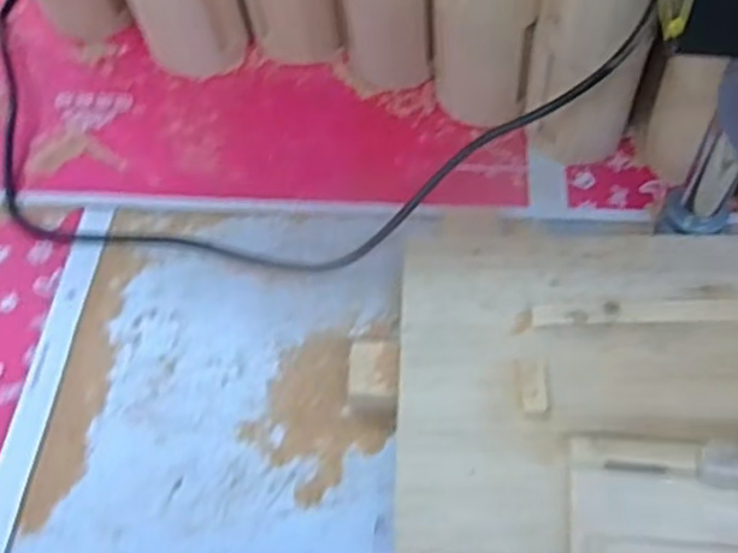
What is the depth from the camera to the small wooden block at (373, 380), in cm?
49.2
